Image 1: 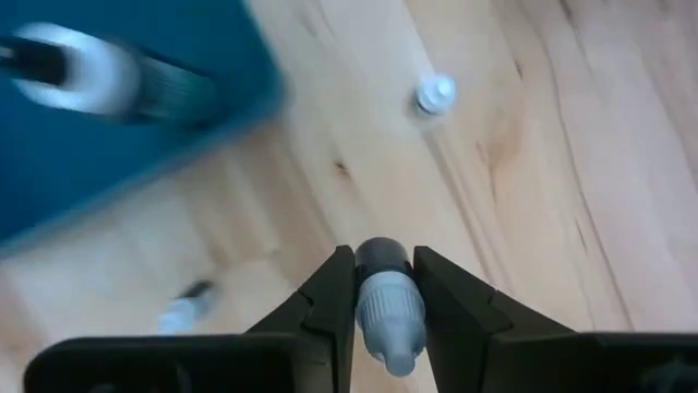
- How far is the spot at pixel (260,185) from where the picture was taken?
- 21.9 cm.
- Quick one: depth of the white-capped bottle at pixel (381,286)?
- 8.2 cm.
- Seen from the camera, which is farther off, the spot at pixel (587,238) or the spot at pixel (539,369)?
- The spot at pixel (587,238).
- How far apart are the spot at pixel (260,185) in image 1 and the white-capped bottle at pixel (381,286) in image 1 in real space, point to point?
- 15.3 cm.
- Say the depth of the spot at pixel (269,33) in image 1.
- 20.5 cm.
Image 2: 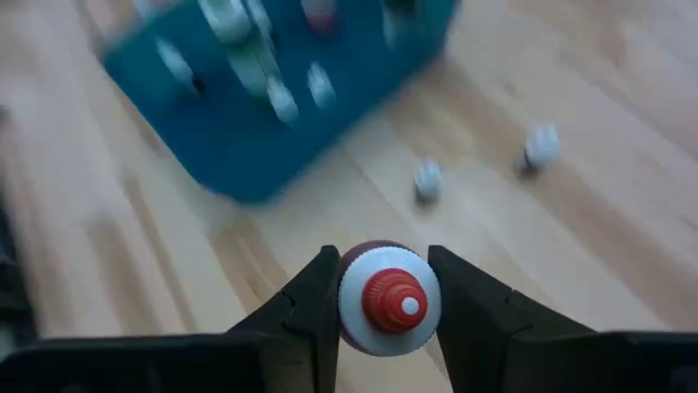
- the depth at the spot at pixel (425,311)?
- 8.3 cm.
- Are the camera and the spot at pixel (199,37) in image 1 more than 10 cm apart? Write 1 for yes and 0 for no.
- 1
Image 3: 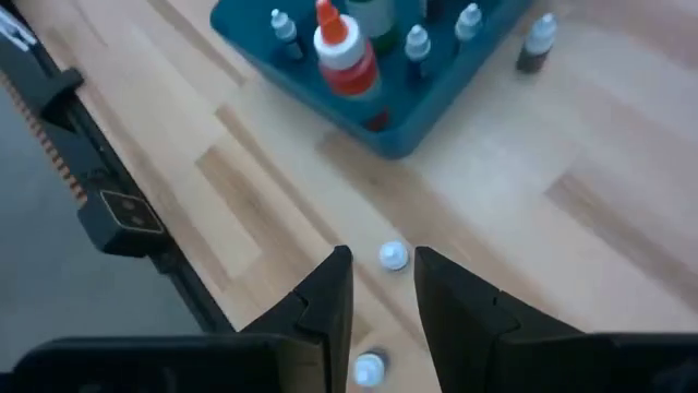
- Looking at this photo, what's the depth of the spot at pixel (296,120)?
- 30.8 cm.
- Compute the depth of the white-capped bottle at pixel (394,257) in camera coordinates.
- 21.3 cm.
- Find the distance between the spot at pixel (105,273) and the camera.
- 130.8 cm.
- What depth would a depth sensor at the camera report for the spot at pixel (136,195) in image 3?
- 32.7 cm.
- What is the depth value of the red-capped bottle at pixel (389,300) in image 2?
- 8.0 cm.
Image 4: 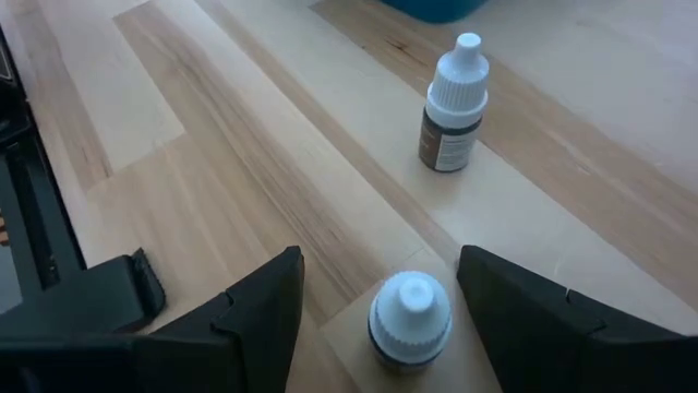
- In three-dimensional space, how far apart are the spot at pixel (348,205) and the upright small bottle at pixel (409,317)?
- 6.3 cm.
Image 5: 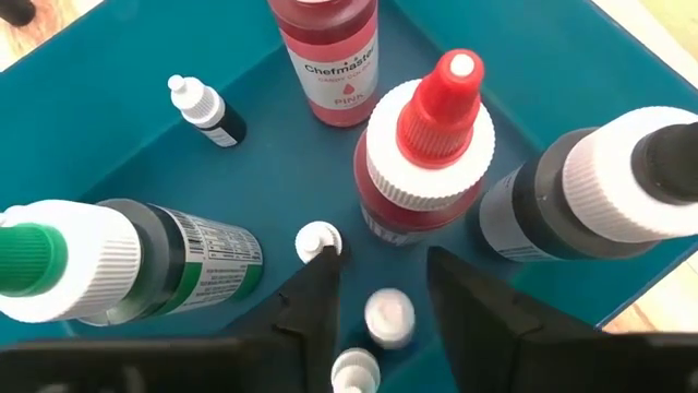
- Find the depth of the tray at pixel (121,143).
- 17.4 cm.
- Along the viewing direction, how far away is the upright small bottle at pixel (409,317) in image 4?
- 6.7 cm.
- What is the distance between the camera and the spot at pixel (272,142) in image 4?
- 14.3 cm.
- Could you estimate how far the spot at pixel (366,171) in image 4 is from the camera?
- 13.3 cm.
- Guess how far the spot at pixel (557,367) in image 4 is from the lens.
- 6.5 cm.
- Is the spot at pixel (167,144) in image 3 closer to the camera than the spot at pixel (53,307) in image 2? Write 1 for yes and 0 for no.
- 0
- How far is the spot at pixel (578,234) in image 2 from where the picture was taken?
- 24.8 cm.
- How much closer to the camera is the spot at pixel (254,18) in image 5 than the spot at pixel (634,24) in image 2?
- 14.3 cm.
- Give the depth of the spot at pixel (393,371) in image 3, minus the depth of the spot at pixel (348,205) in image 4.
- 11.0 cm.
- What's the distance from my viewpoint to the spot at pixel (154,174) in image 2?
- 31.5 cm.
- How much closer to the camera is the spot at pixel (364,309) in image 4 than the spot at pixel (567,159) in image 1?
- 9.9 cm.
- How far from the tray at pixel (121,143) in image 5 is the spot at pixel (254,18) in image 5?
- 9.0 cm.
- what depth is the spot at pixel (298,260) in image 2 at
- 26.8 cm.
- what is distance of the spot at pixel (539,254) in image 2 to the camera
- 24.6 cm.
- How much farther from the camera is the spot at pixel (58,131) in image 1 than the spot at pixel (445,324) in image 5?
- 12.9 cm.
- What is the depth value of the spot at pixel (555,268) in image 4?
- 10.9 cm.
